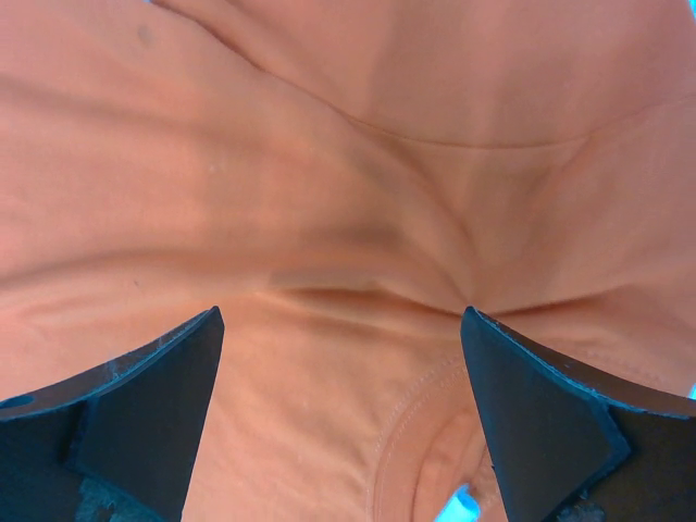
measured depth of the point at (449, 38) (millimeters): 164
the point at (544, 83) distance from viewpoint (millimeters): 160
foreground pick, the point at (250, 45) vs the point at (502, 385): point at (502, 385)
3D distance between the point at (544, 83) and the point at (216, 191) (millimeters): 144
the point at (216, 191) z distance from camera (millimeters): 196
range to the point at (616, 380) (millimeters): 86
